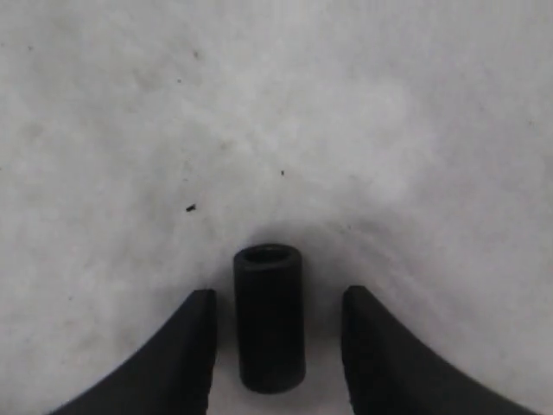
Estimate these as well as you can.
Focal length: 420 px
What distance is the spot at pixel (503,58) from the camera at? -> Maybe 0.105 m.
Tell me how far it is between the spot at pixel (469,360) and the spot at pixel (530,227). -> That's roughly 0.041 m.
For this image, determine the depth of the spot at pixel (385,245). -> Close to 0.112 m.
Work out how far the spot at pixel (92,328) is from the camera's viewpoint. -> That's 0.114 m.
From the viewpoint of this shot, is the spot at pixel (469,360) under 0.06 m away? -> Nope
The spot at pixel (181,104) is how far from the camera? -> Its depth is about 0.103 m.
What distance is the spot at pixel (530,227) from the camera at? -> It's roughly 0.112 m from the lens.
